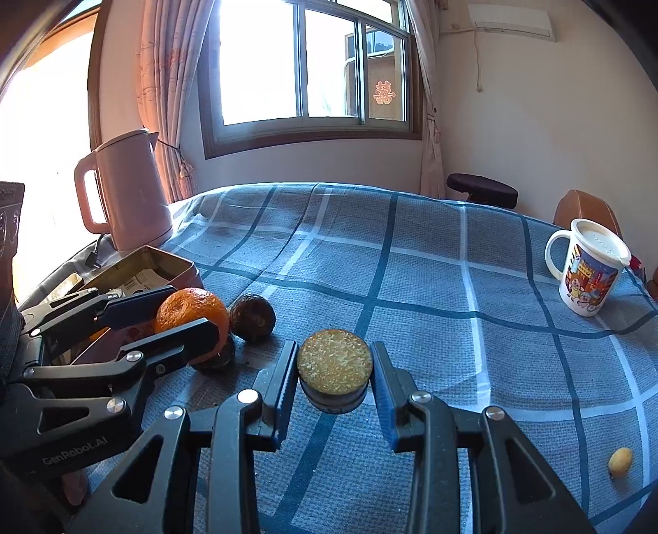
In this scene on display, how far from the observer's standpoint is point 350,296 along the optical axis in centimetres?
25.4

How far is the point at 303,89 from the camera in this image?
1165mm

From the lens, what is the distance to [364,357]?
0.351 feet

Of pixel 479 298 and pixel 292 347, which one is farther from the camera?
pixel 479 298

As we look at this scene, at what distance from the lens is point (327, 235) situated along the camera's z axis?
35.1 cm

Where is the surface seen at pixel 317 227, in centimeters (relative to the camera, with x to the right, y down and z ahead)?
(-2.1, -8.1, 36.4)

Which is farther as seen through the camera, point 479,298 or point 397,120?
point 397,120

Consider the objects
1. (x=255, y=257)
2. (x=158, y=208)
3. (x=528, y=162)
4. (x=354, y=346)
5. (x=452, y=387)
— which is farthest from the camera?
(x=528, y=162)

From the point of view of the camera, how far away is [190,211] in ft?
1.475

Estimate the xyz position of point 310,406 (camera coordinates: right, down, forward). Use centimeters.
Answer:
(-1.5, 8.4, 15.6)

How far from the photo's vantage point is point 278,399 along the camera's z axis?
79 mm

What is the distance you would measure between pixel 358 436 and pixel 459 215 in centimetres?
31.1

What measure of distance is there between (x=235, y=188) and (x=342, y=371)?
1.476 feet

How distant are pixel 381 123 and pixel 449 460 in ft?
6.947

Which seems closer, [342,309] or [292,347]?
[292,347]

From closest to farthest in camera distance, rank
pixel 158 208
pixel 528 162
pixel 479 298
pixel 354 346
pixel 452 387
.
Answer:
1. pixel 354 346
2. pixel 452 387
3. pixel 479 298
4. pixel 158 208
5. pixel 528 162

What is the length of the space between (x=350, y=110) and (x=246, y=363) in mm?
1878

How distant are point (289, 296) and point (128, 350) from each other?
0.182 meters

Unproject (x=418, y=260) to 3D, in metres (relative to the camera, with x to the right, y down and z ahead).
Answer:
(0.109, -0.028, 0.304)

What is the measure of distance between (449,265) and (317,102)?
5.073 feet

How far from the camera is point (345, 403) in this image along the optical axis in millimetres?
101

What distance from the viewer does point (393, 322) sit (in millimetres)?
221

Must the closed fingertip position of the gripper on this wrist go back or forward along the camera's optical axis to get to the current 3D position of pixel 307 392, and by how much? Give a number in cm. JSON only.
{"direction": "back", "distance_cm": 2.7}

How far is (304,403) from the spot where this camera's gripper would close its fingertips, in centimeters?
5.7

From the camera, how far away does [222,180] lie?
3.570 feet

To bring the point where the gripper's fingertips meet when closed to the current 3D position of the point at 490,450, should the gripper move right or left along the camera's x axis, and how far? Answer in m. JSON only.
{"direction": "right", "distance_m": 0.044}

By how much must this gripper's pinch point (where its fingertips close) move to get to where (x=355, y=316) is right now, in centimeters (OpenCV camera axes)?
(2.1, -0.5, 10.1)
